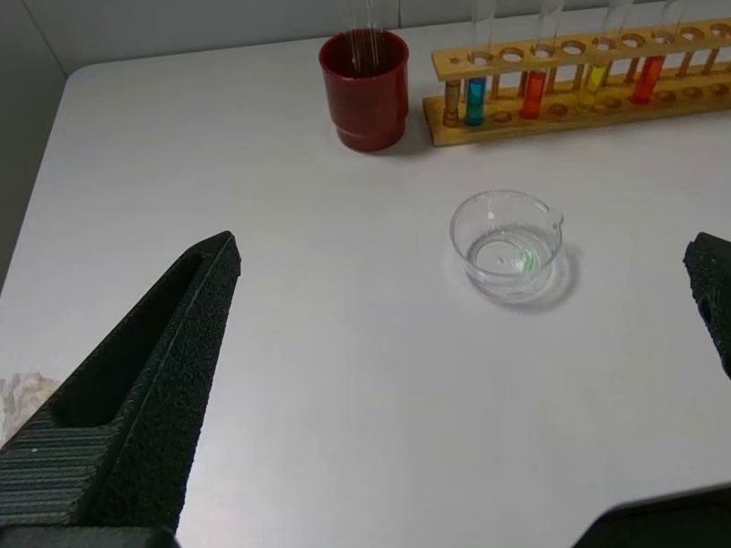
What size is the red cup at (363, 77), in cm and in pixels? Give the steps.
Actual span ≈ 11.1 cm
Edge pixels: (363, 30), (363, 151)
Span in pixels = 151 - 30 = 121 px
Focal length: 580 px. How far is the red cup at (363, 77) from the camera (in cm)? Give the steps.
Depth = focal length * actual span / span in pixels = 580 * 11.1 / 121 = 53.2 cm
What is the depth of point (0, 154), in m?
0.767
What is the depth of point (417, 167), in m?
0.548
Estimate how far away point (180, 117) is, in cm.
59.8
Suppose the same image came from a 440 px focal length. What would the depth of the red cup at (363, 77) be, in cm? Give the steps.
Depth = focal length * actual span / span in pixels = 440 * 11.1 / 121 = 40.4 cm
